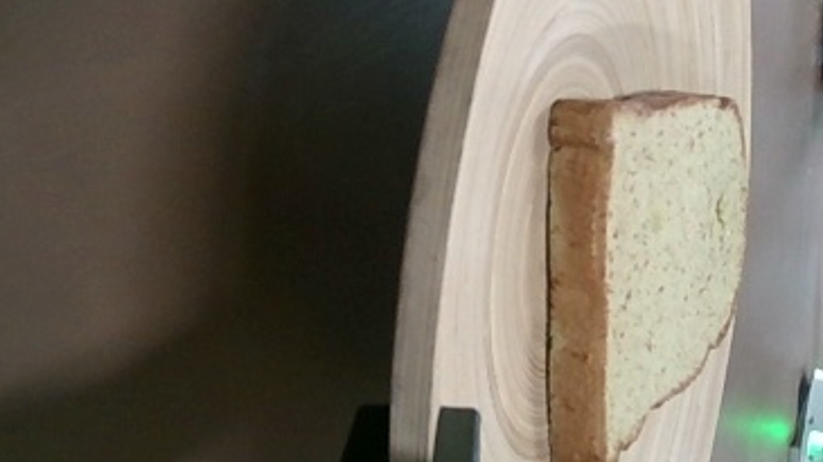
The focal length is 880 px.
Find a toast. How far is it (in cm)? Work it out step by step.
Pixel: (643, 267)
Opposite edges: (647, 93), (647, 420)
Span in pixels = 420 - 93 = 327 px
Actual span: about 10.7 cm
Depth = focal length * actual span / span in pixels = 880 * 10.7 / 327 = 28.8 cm
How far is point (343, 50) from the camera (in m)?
0.230
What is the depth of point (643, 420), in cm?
28.5
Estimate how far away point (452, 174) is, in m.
0.143
